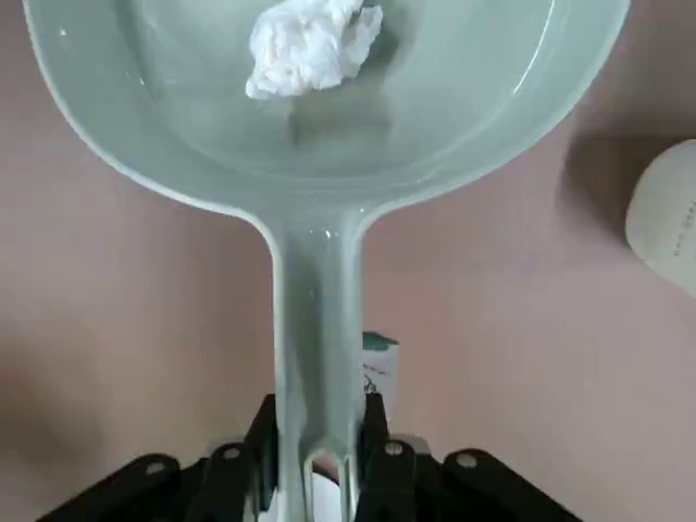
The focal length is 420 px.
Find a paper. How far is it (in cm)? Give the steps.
Pixel: (308, 44)
Edge pixels: (250, 49), (369, 49)
Span in the image = 369 - 250 = 119 px
True span ~ 5.6 cm
Depth = focal length * true span / span in the image = 420 * 5.6 / 119 = 19.8 cm
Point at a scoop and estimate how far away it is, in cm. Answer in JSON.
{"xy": [462, 82], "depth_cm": 18.7}
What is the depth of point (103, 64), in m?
0.175
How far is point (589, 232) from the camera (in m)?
0.415
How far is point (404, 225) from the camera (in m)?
0.425
